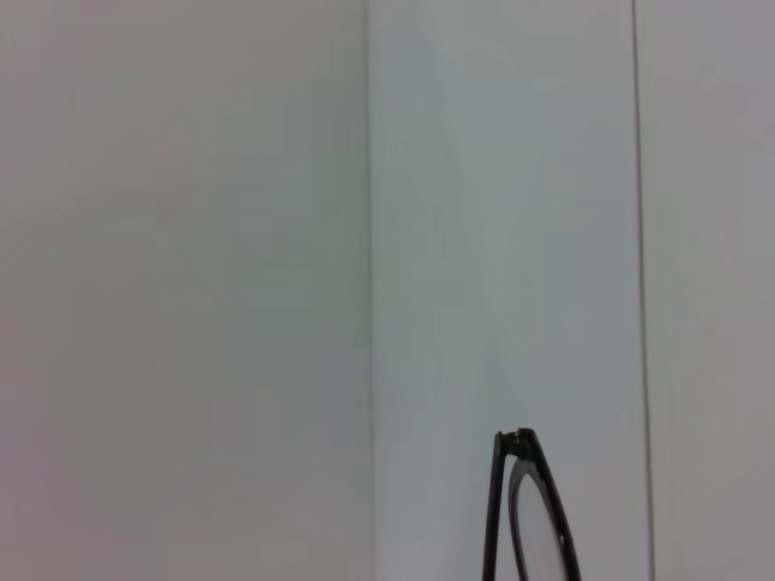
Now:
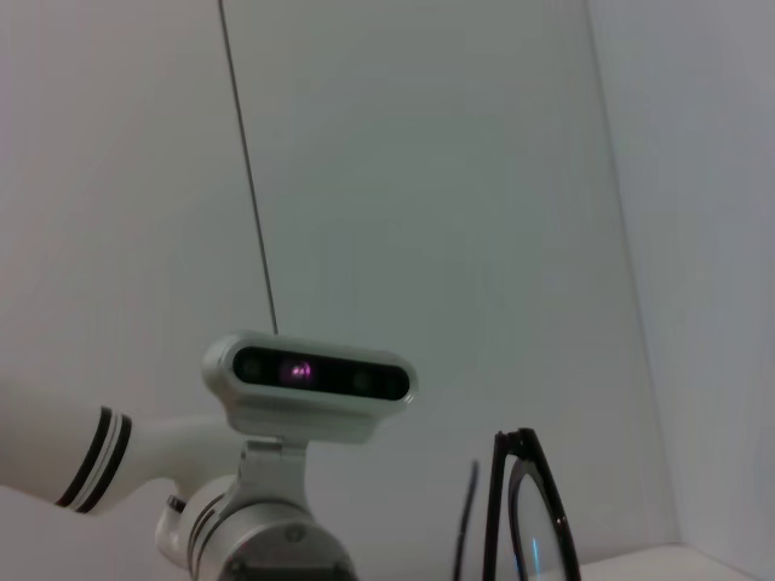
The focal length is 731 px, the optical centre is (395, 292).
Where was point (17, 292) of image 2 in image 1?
out of view
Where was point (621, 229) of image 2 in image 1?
[364, 337]
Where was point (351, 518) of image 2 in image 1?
out of view
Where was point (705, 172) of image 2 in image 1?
[435, 303]
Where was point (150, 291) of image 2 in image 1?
out of view
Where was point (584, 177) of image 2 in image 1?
[336, 283]
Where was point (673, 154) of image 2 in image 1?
[413, 280]
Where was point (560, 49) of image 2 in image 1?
[331, 160]
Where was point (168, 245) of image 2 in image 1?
out of view
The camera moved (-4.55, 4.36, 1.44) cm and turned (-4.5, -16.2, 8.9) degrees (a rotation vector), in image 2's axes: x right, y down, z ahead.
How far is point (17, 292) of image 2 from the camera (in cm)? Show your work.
In image 1: out of view, so can't triangulate
Estimated depth: about 71.7 cm
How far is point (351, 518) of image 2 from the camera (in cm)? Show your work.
In image 1: out of view, so can't triangulate
Estimated depth: about 78.6 cm
